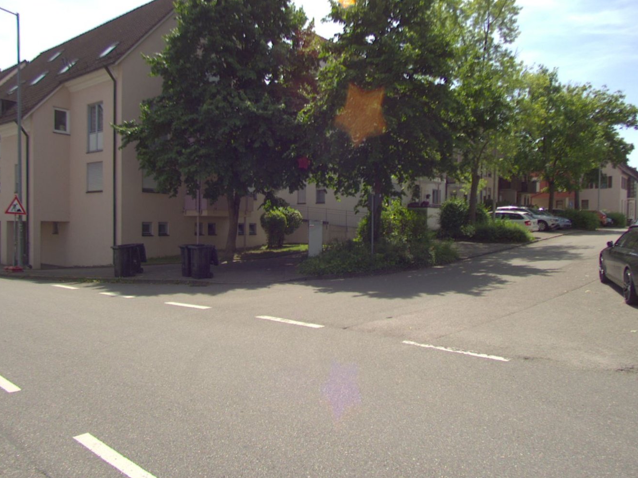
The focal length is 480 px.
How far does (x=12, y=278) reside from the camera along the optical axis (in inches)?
672

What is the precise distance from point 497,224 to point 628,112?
31125mm

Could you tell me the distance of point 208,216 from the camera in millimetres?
22527

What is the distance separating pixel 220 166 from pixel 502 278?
993 centimetres

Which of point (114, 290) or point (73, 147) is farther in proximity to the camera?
point (73, 147)

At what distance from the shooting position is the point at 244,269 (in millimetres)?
17546

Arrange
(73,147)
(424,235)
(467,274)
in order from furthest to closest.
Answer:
(73,147) > (424,235) > (467,274)

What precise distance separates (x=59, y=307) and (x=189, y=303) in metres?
2.78

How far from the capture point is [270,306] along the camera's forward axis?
10.1 metres

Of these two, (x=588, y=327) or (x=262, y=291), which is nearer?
(x=588, y=327)

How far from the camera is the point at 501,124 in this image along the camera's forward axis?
18542 millimetres

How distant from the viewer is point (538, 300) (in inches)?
412

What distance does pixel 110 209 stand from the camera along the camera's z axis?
68.9ft

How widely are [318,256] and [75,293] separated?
8317mm

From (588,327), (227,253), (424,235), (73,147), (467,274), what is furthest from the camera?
(73,147)

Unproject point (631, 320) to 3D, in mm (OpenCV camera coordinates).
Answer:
(5205, 1324, 8320)

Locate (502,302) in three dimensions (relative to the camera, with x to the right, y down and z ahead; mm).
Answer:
(3837, 1288, 10288)

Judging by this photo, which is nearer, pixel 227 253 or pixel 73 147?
pixel 227 253

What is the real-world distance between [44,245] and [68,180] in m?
4.18

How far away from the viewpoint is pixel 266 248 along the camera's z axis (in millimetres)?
24842

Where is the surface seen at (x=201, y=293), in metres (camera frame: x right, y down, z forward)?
(-3.22, 1.43, 13.00)

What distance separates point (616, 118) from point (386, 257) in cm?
4102

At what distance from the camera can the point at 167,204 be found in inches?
893
